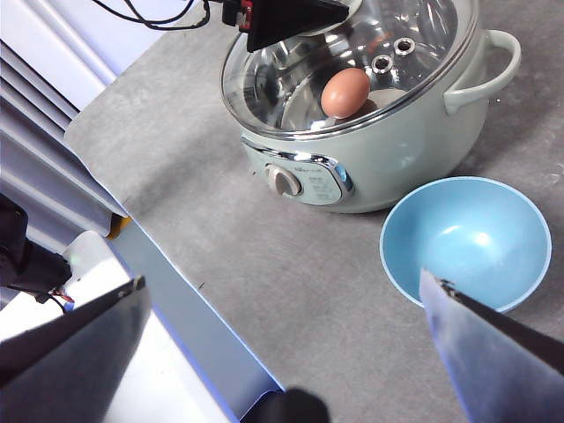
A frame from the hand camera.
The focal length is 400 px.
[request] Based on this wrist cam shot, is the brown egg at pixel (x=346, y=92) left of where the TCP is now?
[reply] no
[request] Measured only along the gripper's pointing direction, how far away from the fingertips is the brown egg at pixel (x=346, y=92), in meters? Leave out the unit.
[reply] 0.301
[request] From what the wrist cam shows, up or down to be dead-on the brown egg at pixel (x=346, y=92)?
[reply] up
